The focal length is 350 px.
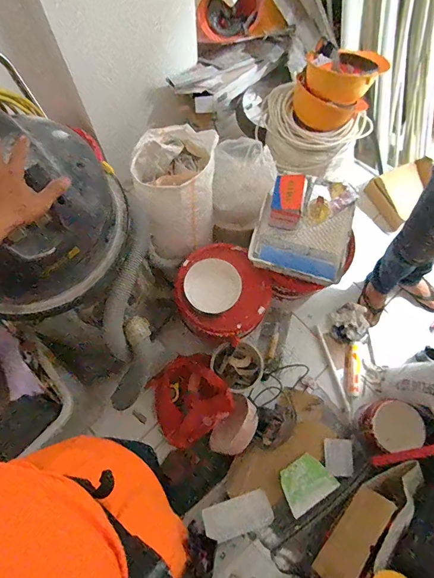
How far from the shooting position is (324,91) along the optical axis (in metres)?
1.14

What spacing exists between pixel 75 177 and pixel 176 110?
86.3cm

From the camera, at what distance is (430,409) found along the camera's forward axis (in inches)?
38.68

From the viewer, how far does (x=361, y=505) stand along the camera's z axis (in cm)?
95.3

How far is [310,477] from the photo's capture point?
3.501 feet

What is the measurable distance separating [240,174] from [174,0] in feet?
2.13

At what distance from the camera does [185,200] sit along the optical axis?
1.00 meters

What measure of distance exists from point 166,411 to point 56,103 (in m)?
1.12

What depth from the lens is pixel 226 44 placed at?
1.39 meters

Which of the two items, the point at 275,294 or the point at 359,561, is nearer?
the point at 359,561

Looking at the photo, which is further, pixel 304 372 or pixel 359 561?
pixel 304 372

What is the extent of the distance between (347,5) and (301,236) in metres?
0.93

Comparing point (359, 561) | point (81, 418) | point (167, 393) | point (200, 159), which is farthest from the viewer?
point (167, 393)

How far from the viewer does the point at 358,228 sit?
1.45 metres

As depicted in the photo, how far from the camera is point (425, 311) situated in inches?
56.25

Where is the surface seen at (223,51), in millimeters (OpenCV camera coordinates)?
(27, -954, 1405)

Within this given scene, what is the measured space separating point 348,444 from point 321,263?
0.58 meters

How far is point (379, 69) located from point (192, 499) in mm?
1478

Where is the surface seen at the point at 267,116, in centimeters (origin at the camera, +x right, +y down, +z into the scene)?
(18.9, -65.0, 131.6)

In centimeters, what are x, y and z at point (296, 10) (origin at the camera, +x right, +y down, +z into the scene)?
(31.5, -109.8, 137.8)

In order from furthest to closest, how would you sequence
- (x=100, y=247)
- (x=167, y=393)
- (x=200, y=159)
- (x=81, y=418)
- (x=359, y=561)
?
1. (x=167, y=393)
2. (x=200, y=159)
3. (x=81, y=418)
4. (x=359, y=561)
5. (x=100, y=247)

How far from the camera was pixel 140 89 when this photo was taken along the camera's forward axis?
1396mm

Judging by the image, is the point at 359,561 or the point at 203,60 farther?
the point at 203,60
